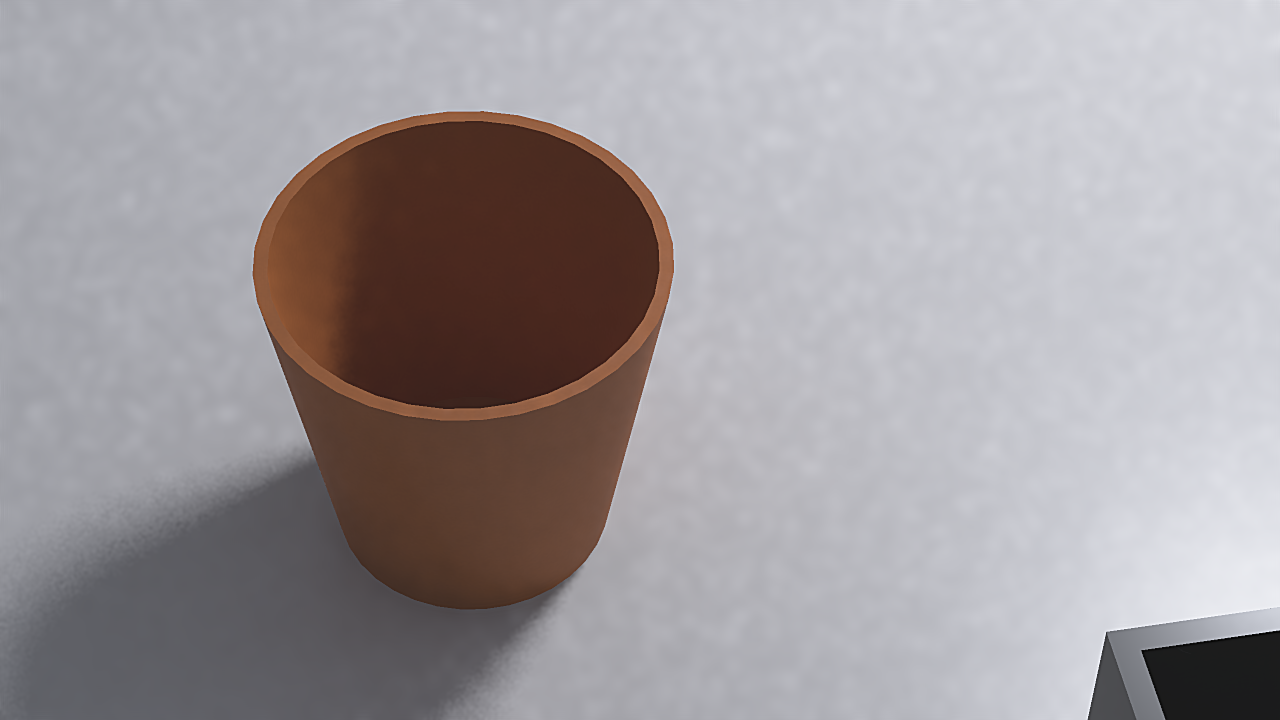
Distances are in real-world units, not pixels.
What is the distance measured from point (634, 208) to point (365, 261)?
0.064m

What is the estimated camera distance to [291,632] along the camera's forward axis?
0.681 meters

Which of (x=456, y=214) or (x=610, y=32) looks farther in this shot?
(x=610, y=32)

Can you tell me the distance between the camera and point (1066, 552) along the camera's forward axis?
698 mm

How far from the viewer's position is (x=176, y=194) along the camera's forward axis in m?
0.766

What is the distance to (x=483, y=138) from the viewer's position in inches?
26.53

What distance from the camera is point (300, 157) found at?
0.775m

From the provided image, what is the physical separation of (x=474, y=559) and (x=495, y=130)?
0.300ft

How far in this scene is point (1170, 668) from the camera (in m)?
0.595

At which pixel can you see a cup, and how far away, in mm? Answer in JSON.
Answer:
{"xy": [466, 319], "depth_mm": 705}

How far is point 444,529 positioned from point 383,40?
0.190 metres

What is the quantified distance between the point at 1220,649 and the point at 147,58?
33.7 cm

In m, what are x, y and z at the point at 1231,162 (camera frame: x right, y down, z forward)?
(0.146, -0.049, 0.778)

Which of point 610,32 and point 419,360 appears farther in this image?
point 610,32

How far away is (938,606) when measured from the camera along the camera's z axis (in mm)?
688

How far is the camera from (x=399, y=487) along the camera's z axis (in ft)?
2.112

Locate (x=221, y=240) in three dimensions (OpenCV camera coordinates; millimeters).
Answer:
(-101, -29, 756)

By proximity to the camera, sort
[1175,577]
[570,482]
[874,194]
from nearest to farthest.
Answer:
1. [570,482]
2. [1175,577]
3. [874,194]
